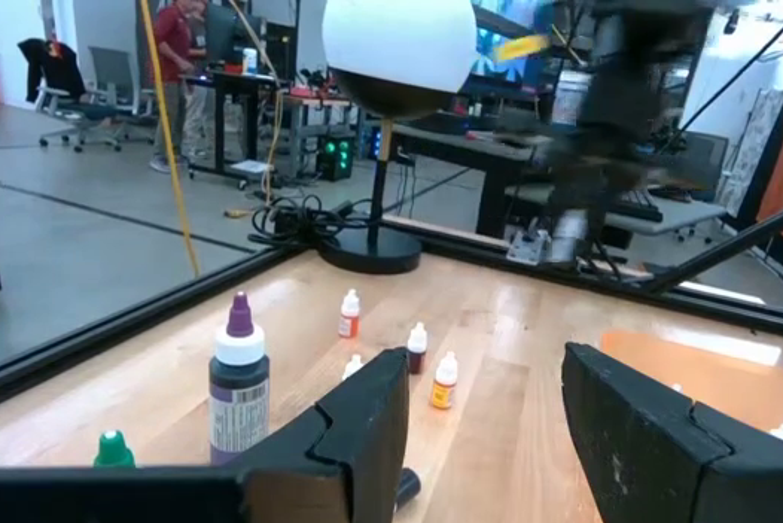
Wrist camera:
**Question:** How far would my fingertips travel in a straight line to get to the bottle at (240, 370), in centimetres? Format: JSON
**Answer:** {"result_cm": 21.1}

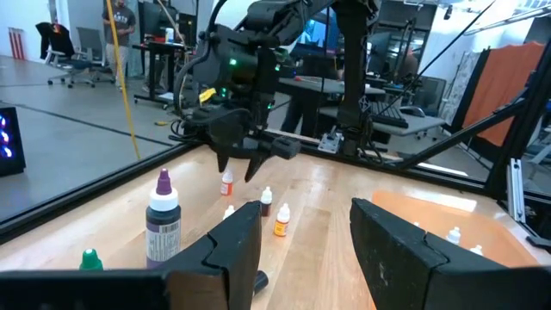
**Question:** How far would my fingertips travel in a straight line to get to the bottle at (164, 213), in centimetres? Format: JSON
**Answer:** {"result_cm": 21.1}

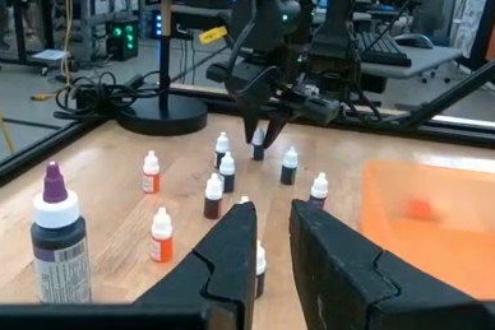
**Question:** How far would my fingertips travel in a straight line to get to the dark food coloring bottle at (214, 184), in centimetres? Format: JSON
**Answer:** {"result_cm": 31.7}

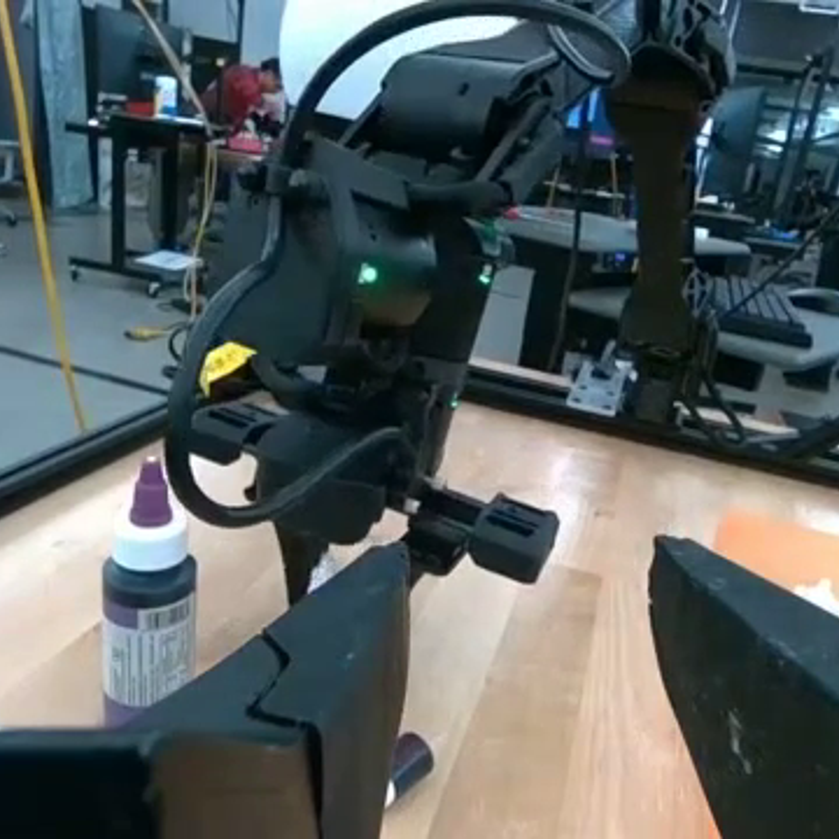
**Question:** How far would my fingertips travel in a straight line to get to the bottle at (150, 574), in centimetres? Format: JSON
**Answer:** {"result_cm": 21.0}

